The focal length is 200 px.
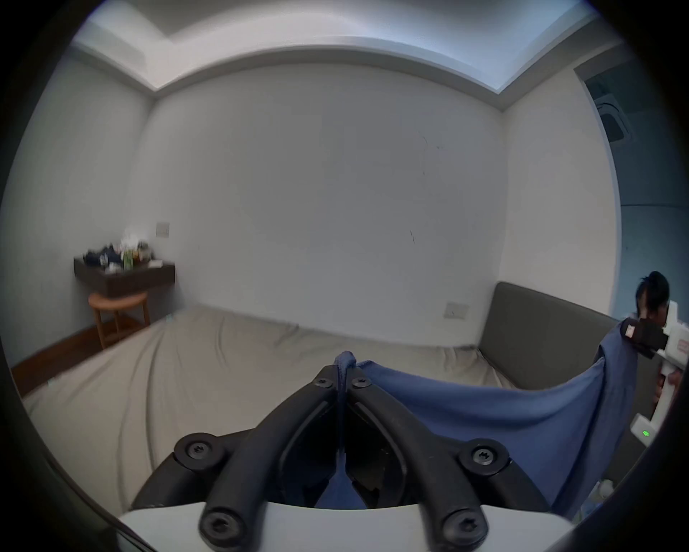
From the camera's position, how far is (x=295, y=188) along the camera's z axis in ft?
3.59

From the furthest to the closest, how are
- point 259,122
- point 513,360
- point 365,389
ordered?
point 259,122 > point 513,360 > point 365,389

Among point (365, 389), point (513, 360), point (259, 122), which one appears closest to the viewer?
point (365, 389)

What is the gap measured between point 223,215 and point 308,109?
882 millimetres

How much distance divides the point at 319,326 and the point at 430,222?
908 millimetres

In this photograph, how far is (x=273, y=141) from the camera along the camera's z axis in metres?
1.05

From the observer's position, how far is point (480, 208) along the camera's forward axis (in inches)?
42.37

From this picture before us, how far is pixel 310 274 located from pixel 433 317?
2.617ft

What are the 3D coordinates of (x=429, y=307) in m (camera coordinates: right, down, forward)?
(0.517, 0.186, 1.182)

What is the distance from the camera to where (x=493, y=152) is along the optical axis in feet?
3.29

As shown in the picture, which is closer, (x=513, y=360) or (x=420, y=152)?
(x=513, y=360)

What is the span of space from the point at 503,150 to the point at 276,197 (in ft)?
5.30

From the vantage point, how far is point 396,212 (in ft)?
3.62

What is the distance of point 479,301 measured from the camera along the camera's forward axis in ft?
3.82

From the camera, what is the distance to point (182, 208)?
1120 millimetres

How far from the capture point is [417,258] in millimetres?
1141

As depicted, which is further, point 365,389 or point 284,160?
point 284,160

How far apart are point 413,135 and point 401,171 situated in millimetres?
275

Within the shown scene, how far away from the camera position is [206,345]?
0.80m

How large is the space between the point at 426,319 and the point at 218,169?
66.21 inches

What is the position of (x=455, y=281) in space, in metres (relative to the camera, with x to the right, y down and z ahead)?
(0.687, 0.027, 1.153)

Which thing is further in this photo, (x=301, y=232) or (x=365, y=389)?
(x=301, y=232)

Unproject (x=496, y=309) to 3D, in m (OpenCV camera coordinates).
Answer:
(0.957, 0.202, 1.054)
